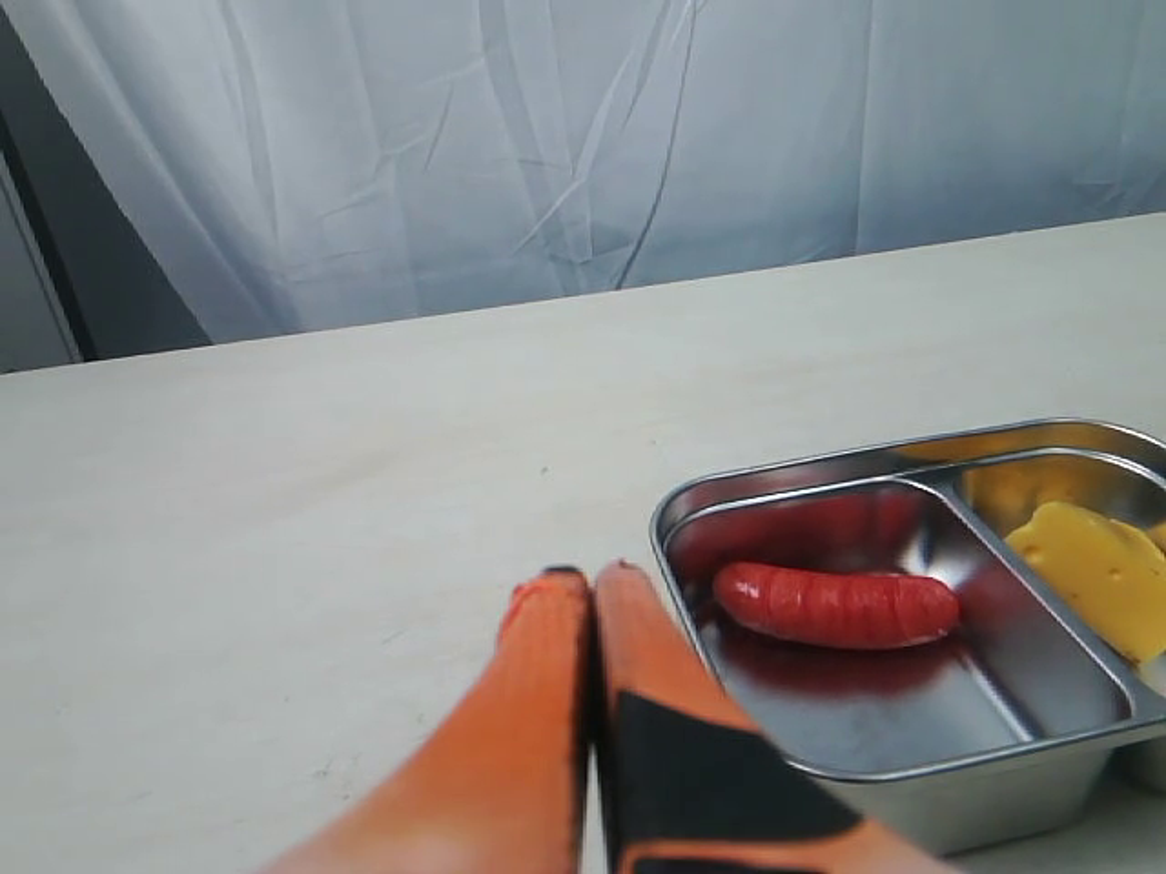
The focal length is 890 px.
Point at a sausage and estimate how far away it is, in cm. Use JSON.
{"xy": [848, 610], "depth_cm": 34.8}
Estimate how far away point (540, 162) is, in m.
0.724
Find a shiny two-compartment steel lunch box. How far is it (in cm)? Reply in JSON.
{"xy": [917, 720], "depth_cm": 33.1}
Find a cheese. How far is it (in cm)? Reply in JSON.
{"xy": [1103, 565], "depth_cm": 33.7}
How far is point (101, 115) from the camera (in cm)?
66.5
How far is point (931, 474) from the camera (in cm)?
38.0
